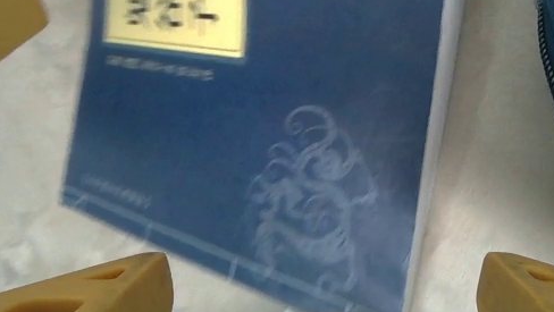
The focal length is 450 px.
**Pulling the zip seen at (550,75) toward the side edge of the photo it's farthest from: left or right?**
left

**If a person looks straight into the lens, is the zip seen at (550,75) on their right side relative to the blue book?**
no

